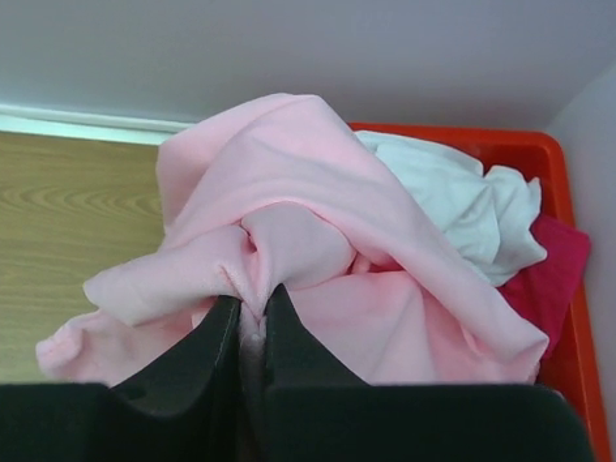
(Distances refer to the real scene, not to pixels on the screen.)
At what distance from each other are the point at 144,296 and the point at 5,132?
0.432 meters

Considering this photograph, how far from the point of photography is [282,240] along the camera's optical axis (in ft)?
0.486

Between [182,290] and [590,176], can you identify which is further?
[590,176]

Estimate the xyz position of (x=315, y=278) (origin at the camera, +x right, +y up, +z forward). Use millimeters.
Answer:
(2, -14, 156)

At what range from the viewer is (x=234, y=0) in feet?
1.119

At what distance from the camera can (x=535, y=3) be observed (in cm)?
33.1

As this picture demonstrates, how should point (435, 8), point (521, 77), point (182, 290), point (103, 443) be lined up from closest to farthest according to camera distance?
point (103, 443)
point (182, 290)
point (435, 8)
point (521, 77)

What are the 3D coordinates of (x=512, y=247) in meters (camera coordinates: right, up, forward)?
(0.160, -0.013, 0.412)

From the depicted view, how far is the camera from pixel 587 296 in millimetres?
405

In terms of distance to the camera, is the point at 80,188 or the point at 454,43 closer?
the point at 454,43

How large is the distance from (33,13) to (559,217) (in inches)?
17.09

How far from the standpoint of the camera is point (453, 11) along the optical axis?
34.0 centimetres

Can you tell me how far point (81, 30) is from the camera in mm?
376

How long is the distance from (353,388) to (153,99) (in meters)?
0.474

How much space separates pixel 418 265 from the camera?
0.562 ft

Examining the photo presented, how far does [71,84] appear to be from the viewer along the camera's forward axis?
0.447m

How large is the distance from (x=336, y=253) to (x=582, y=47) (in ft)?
1.007

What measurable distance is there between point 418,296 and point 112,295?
9.9 centimetres

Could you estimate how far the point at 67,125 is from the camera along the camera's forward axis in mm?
484

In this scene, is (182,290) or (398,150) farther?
(398,150)

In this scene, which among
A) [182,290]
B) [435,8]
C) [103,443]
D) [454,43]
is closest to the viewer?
[103,443]

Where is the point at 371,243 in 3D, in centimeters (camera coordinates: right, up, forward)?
(2.0, -0.4, 16.9)

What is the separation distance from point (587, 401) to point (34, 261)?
0.460 m
